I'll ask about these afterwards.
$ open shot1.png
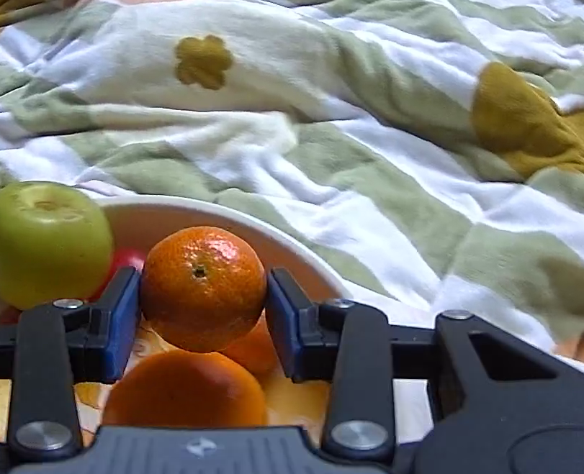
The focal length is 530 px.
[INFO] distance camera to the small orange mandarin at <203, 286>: 124mm
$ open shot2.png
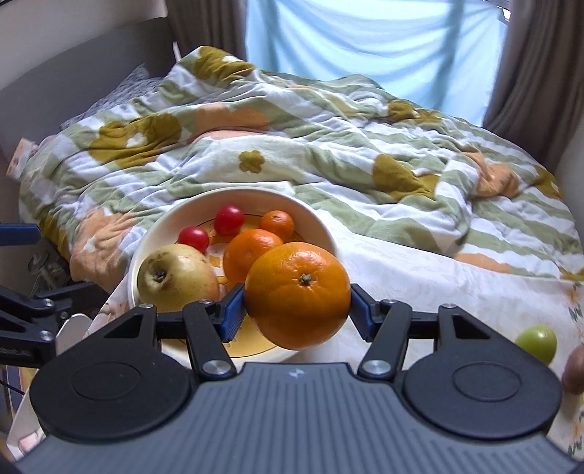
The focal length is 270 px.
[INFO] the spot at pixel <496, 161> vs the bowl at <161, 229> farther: the spot at pixel <496, 161>
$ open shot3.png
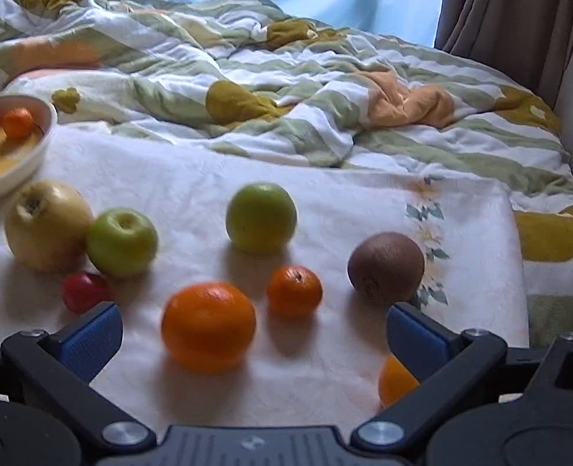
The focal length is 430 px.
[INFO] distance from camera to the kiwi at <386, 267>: 283mm
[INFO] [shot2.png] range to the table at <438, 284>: 244mm
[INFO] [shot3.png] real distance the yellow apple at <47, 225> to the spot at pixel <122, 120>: 553mm
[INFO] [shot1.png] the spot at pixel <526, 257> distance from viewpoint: 390mm
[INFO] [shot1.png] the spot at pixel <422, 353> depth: 97mm
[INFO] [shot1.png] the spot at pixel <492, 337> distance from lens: 89mm
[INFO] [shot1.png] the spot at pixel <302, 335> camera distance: 103mm
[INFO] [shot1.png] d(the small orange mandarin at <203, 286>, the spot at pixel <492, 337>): 66mm
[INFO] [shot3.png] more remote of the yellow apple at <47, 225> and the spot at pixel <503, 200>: the spot at pixel <503, 200>
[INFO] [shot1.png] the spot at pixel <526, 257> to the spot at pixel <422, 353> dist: 334mm
